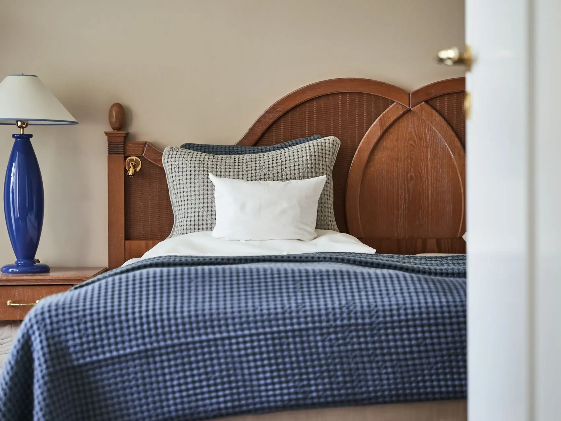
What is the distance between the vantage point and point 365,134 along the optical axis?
262cm

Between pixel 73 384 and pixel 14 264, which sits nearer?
pixel 73 384

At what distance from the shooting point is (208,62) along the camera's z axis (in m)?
2.63

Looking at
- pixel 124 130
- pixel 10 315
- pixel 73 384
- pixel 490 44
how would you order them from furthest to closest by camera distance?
pixel 124 130
pixel 10 315
pixel 73 384
pixel 490 44

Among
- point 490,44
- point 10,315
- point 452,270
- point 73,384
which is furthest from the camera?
point 10,315

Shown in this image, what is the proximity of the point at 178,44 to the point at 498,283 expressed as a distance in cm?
223

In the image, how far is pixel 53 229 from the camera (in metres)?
2.60

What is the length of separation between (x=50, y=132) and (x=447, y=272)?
2065mm

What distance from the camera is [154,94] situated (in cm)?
263

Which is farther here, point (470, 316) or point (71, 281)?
point (71, 281)

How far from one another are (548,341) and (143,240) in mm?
2179

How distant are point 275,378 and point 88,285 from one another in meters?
0.49

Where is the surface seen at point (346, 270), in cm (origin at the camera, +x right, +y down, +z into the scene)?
(15, 14, 122)

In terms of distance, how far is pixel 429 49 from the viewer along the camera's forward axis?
2687 mm

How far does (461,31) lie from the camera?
2.70 meters

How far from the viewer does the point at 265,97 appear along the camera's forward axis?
8.69 ft

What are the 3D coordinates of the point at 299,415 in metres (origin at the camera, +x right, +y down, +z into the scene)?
(0.04, 0.43, 1.12)

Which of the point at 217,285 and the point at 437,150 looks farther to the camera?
the point at 437,150

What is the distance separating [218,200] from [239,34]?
93cm

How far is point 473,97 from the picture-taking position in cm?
84

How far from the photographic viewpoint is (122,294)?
113 centimetres

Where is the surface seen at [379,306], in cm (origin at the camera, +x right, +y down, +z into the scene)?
(20, 20, 111)

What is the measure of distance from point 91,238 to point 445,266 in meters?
1.84
